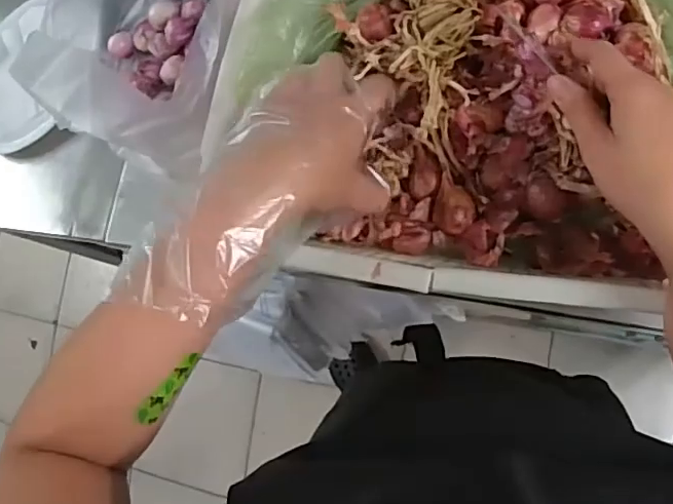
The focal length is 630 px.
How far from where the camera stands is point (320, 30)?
43.8 cm

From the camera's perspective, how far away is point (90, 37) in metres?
0.518

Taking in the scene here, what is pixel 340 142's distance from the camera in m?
0.357

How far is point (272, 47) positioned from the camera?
39.5 cm

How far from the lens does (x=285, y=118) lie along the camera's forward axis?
352 mm

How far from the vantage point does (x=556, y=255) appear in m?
0.374
